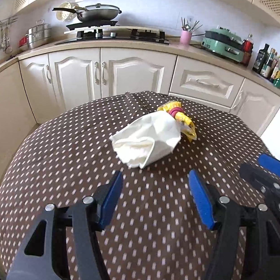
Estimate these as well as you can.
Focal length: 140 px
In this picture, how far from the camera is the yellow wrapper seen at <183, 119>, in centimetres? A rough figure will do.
22cm
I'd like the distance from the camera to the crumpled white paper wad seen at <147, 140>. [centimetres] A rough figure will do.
16cm
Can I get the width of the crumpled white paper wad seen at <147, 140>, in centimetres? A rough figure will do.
6cm
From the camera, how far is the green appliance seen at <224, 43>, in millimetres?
597mm
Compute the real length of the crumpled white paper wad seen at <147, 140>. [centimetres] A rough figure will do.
10cm
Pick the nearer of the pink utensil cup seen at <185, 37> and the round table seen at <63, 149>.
the round table
